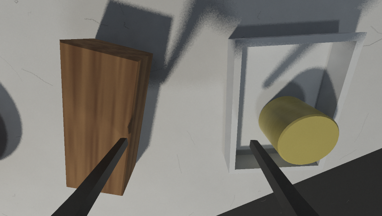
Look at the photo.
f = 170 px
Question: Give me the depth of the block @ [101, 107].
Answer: ~9.8 cm.

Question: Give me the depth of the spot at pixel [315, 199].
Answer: ~18.2 cm.

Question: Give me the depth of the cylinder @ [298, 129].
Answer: ~10.4 cm.

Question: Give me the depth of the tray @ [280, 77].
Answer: ~12.6 cm.

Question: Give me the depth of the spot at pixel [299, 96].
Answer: ~13.2 cm.

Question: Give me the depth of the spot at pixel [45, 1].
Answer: ~10.8 cm.

